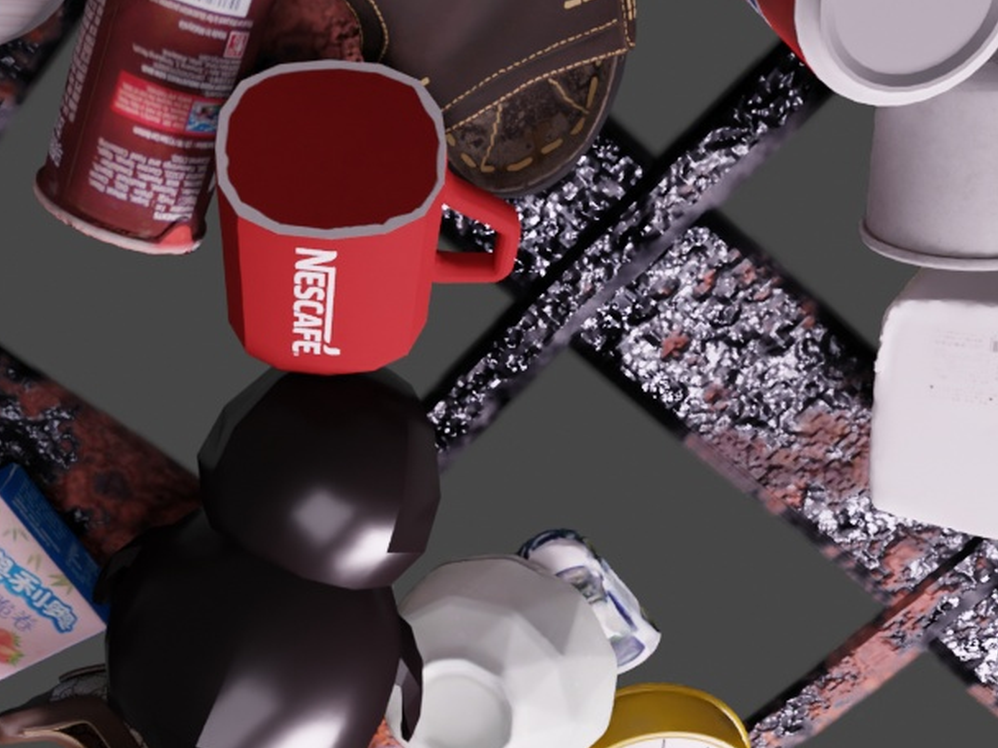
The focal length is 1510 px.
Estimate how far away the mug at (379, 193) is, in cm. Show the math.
Endpoints: (367, 62), (367, 373)
Real span: about 12.1 cm
Apparent span = 373 - 62 = 311 px
Depth = focal length * real span / apparent span = 1510 * 12.1 / 311 = 58.7 cm
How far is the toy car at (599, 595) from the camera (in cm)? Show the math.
Endpoints: (538, 533), (646, 660)
Real span: about 8.1 cm
Apparent span = sqrt((646 - 538)^2 + (660 - 533)^2) = 167 px
Depth = focal length * real span / apparent span = 1510 * 8.1 / 167 = 73.2 cm
